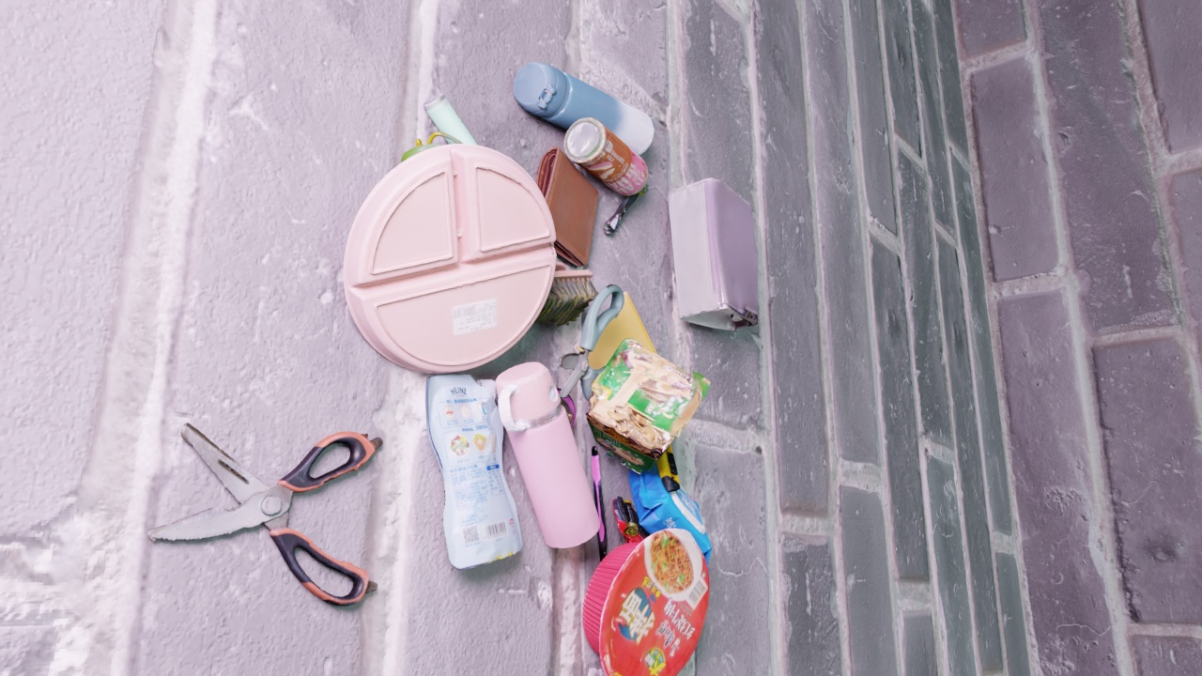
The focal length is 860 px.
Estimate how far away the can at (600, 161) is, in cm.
110.3
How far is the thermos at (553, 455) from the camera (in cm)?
91.0
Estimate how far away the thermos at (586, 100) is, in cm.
110.3
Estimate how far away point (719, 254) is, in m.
1.221
